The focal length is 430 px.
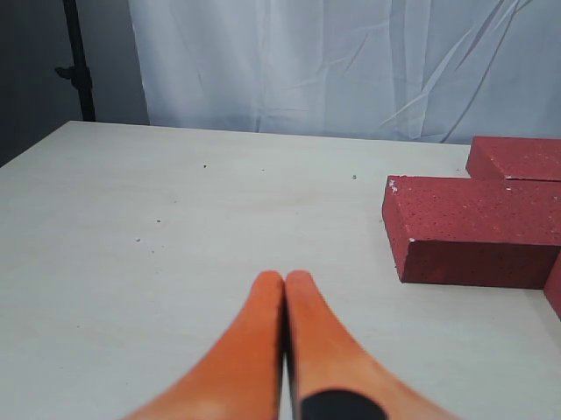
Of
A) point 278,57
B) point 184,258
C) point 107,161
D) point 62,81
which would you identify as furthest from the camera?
point 62,81

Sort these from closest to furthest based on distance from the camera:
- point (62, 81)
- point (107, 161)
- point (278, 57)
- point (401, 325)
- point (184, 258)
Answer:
1. point (401, 325)
2. point (184, 258)
3. point (107, 161)
4. point (278, 57)
5. point (62, 81)

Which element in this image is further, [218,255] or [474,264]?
[218,255]

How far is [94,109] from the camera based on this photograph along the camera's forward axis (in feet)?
2.484

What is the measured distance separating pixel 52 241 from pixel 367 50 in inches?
19.85

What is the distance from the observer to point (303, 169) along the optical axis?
0.595m

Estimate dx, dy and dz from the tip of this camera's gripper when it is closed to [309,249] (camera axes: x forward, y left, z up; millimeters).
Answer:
(320, -30, -29)

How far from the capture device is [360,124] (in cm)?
72.2

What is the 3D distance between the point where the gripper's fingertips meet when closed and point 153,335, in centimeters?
25.6

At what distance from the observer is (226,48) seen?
2.244 feet

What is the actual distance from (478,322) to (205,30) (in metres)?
0.552

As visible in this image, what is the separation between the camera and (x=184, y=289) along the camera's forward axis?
0.386m

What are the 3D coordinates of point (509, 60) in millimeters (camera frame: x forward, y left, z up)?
(654, -347, 195)

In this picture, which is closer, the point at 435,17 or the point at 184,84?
the point at 435,17

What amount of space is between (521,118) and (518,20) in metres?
0.153

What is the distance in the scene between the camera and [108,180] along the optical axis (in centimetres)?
55.3

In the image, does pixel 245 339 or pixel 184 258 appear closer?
pixel 245 339

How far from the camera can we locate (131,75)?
2.420 ft

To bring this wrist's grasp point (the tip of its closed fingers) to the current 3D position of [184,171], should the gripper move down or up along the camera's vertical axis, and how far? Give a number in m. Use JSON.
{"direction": "up", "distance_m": 0.057}

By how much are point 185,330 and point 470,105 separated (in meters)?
0.569

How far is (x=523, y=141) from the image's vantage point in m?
0.568

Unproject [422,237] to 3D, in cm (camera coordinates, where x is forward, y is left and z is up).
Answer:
(37.9, -12.6, -4.1)

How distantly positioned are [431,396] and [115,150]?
1.693 feet

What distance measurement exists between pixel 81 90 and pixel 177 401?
0.768 meters

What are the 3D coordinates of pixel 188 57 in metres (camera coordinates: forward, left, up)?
(0.698, 0.145, 0.215)

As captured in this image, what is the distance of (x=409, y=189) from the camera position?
0.452m

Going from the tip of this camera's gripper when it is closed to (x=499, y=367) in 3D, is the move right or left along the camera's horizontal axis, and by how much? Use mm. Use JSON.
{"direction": "right", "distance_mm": 162}
